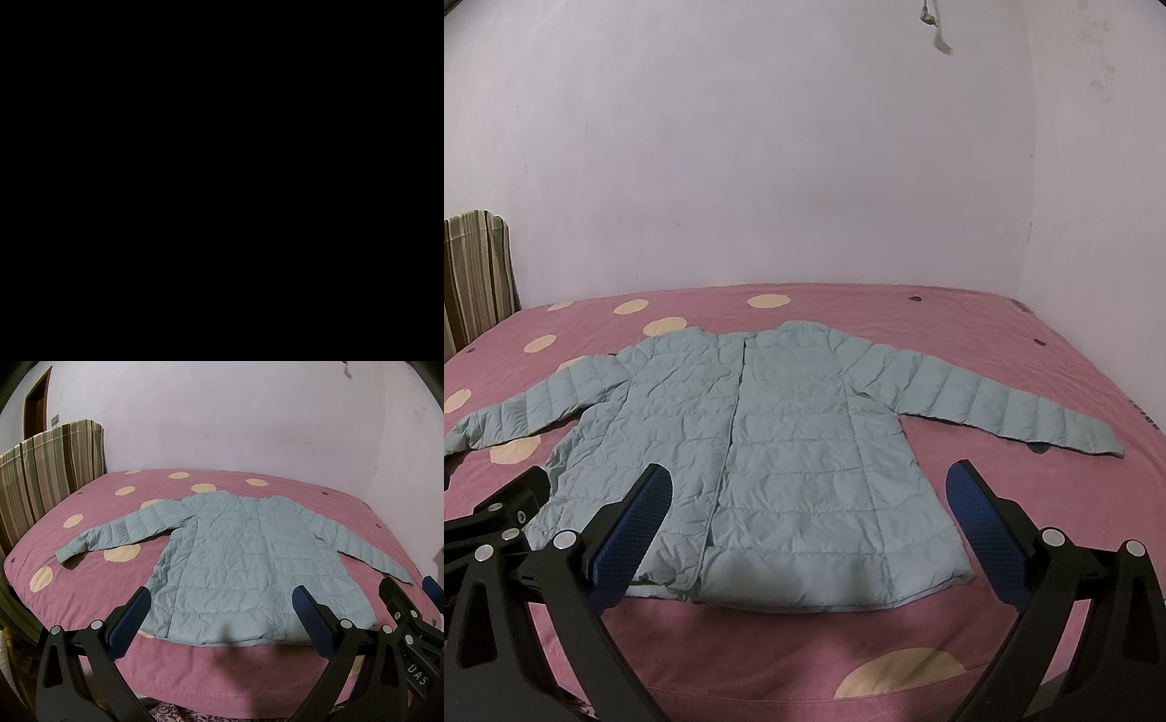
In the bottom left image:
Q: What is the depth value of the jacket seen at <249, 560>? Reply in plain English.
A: The camera is 35.8 cm from the jacket seen at <249, 560>.
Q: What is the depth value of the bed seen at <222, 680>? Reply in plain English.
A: The camera is 18.1 cm from the bed seen at <222, 680>.
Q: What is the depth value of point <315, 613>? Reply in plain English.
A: The camera is 7.6 cm from point <315, 613>.
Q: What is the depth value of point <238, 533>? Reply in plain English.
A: The camera is 43.3 cm from point <238, 533>.
